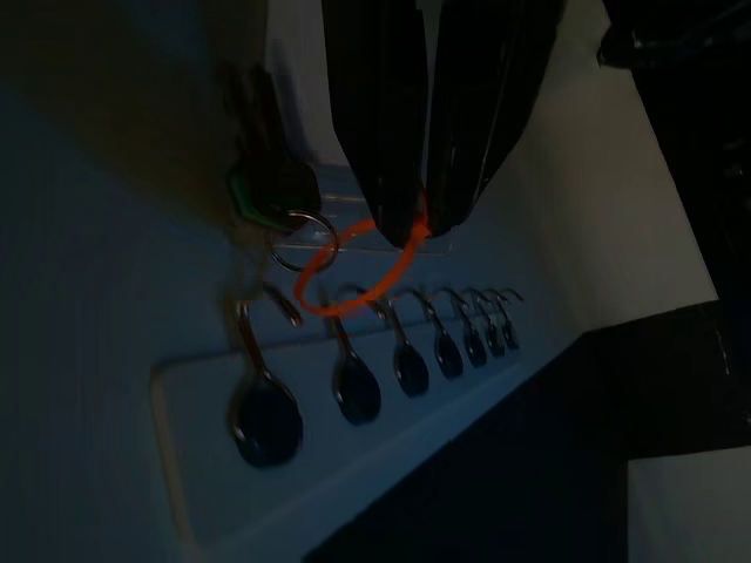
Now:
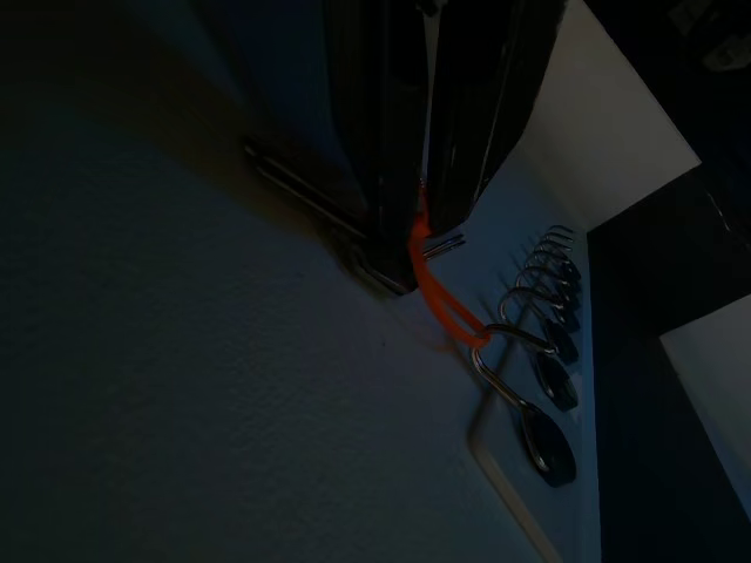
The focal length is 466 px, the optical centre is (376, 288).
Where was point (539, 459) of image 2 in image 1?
[237, 429]
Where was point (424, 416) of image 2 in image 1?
[98, 320]
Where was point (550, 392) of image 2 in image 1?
[340, 397]
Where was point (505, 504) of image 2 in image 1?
[155, 445]
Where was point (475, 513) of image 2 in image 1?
[95, 428]
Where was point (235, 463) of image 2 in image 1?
out of view
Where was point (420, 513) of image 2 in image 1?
out of view
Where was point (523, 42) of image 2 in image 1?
on the gripper
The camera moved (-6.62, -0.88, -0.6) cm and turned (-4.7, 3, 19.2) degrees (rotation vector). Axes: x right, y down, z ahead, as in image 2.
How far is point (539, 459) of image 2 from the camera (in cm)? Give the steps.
In image 1: (237, 429)
Lens distortion: small
With the camera's turn undone = (237, 429) rotated by (4.7, -3, -19.2) degrees = (262, 432)
Disparity in x = 262 − 539 = -277 px
Pixels from centre = 262 − 376 = -114 px
Depth = (focal length × move right − pixels from centre × move ahead) ÷ disparity = (466 × (-6.62) − (-114) × (-0.6)) ÷ (-277) = (-3084.92 − 68.4) ÷ (-277) = -3153.32 ÷ (-277) = 11.4 cm
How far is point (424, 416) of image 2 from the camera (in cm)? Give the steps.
In image 1: (98, 320)
Lens distortion: small
With the camera's turn undone = (98, 320) rotated by (4.7, -3, -19.2) degrees = (88, 378)
Disparity in x = 88 − 424 = -336 px
Pixels from centre = 88 − 376 = -288 px
Depth = (focal length × move right − pixels from centre × move ahead) ÷ disparity = (466 × (-6.62) − (-288) × (-0.6)) ÷ (-336) = (-3084.92 − 172.8) ÷ (-336) = -3257.72 ÷ (-336) = 9.7 cm
